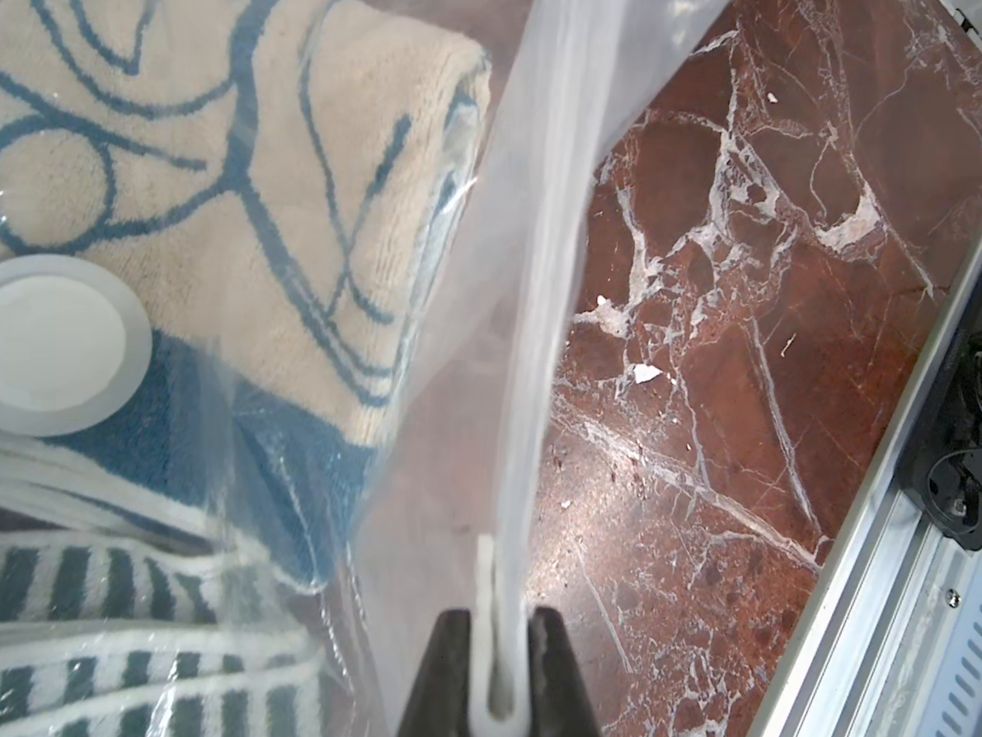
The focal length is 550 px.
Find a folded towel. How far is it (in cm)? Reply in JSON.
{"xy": [192, 158], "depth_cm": 19.1}
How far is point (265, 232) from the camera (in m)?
0.189
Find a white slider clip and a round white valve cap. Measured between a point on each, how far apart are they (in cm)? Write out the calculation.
White slider clip: pixel (495, 698), depth ≈ 7.5 cm
Round white valve cap: pixel (42, 346), depth ≈ 16.9 cm
Offset across the image ≈ 14.5 cm
Depth offset = 16.9 - 7.5 = 9.4 cm
Total distance = √(offset across the image² + depth offset²) = √(14.5² + 9.4²) = 17.3 cm
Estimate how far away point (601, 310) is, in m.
0.292
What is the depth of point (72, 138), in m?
0.185
